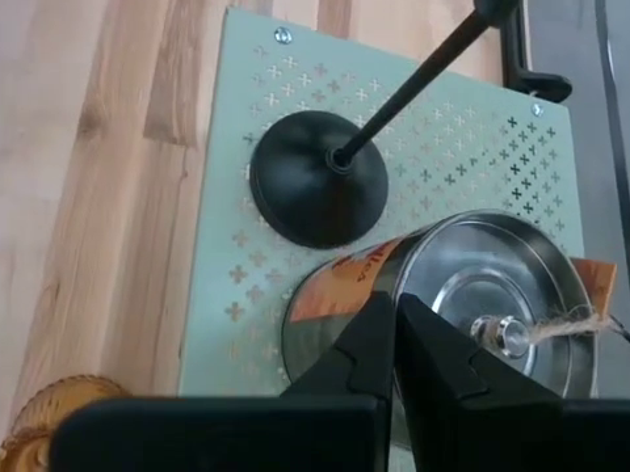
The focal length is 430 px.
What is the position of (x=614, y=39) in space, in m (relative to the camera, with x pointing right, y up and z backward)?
(1.529, 1.003, -2.028)

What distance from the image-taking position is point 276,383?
18.3 centimetres

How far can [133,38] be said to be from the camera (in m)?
0.361

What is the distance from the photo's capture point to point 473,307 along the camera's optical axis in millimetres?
117

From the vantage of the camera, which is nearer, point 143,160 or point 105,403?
point 105,403

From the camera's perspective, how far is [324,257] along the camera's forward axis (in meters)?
0.203

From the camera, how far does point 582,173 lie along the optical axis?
1736mm

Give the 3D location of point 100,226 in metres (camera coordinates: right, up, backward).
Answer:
(-0.154, 0.007, -0.321)

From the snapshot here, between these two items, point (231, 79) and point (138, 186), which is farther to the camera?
point (138, 186)

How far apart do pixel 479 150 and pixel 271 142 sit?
12.8 cm

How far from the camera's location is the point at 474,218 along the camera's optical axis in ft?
0.390

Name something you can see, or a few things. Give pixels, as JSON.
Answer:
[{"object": "orange label", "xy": [343, 282]}]

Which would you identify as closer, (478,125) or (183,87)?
(478,125)

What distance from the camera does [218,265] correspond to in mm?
187

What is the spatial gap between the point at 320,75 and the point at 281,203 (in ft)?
0.261

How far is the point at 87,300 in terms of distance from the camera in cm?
30.7

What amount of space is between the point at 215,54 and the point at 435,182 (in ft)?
0.815

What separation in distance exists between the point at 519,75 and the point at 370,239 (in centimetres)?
36.1
